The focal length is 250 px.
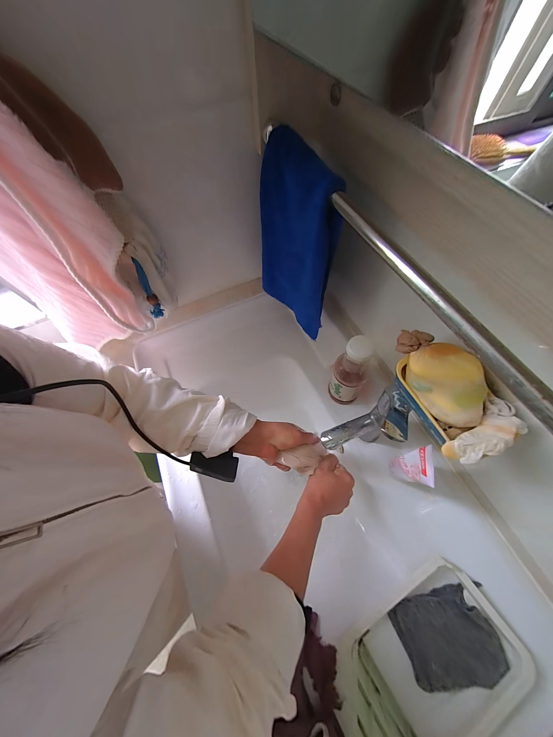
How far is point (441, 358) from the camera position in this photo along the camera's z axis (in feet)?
0.924

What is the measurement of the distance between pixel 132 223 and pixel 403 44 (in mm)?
441

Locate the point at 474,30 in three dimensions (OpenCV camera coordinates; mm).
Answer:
(235, -399, 291)

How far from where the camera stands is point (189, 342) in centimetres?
60.2

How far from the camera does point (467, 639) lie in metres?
0.347

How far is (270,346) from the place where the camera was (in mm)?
611

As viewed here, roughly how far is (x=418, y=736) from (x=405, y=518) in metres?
0.243

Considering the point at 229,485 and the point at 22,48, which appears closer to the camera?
the point at 22,48

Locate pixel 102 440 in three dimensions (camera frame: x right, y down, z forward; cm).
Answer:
(-16.8, 7.0, 23.9)

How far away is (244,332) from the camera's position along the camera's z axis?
617 mm

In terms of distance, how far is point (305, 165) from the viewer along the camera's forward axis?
290 millimetres

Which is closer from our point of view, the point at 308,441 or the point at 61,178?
the point at 61,178

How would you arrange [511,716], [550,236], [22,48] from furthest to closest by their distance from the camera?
[511,716]
[22,48]
[550,236]

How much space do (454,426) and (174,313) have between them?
0.567 m

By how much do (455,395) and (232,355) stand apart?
0.456 metres

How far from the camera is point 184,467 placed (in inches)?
18.88

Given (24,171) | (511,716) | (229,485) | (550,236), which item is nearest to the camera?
(550,236)

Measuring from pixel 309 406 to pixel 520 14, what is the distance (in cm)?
96.1

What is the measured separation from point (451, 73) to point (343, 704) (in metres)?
0.828

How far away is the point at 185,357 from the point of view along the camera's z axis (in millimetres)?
595

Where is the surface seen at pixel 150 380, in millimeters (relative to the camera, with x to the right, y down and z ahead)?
(-175, 17, 342)

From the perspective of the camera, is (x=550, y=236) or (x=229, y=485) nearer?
(x=550, y=236)

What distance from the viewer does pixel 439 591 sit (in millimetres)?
385
